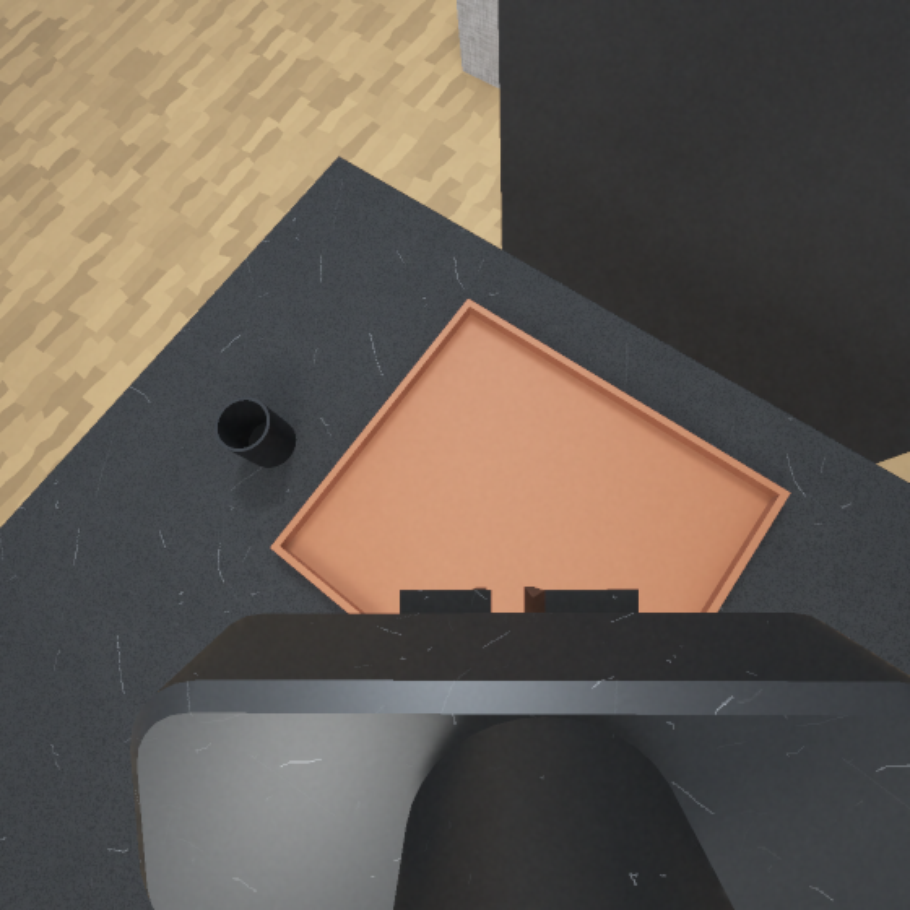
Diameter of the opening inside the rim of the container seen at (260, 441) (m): 0.04
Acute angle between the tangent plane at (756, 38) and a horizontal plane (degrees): 90
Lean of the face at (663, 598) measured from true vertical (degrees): 90
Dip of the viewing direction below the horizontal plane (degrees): 74
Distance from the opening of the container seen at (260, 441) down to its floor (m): 0.05
